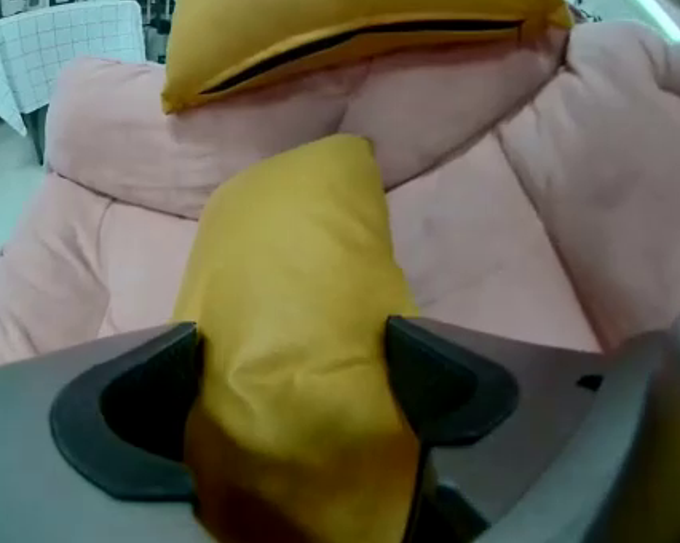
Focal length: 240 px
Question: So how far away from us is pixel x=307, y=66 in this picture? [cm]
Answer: ~15.8 cm.

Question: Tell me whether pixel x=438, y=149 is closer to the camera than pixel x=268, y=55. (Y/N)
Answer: N.

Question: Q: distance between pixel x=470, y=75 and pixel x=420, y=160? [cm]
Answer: ~9.4 cm.

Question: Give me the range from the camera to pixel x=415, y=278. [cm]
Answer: ~20.3 cm.

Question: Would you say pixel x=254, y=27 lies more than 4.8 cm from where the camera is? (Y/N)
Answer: Y.

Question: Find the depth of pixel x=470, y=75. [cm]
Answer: ~16.5 cm.

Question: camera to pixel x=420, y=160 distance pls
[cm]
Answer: ~22.1 cm.

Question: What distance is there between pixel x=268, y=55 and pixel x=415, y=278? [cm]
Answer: ~21.3 cm.

